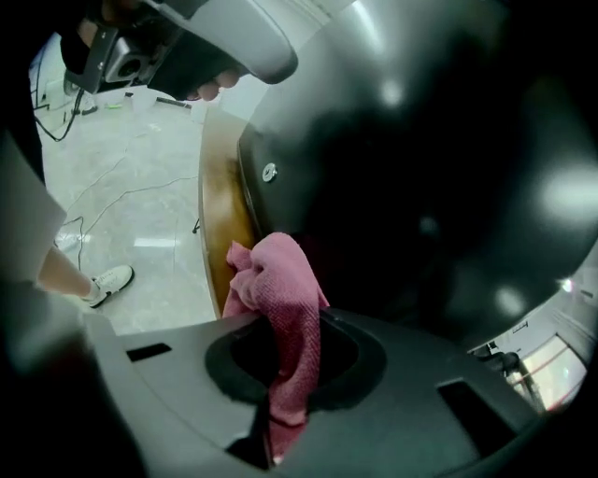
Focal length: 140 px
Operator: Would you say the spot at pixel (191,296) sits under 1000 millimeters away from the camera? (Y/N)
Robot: Y
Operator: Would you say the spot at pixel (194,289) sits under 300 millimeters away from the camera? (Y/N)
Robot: N
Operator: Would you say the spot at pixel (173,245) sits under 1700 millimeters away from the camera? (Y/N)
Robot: Y
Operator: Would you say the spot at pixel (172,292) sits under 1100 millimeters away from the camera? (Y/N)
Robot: Y
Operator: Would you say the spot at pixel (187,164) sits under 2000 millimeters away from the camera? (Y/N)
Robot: Y
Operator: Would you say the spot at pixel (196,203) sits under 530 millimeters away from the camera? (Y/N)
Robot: N
